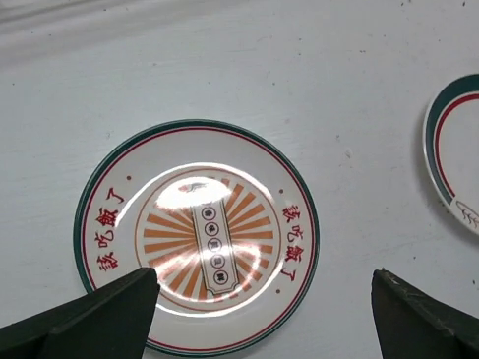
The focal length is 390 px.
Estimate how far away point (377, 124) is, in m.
0.369
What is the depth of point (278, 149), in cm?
34.2
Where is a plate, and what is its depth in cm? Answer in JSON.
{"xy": [197, 201], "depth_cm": 30.6}
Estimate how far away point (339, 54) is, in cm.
37.5
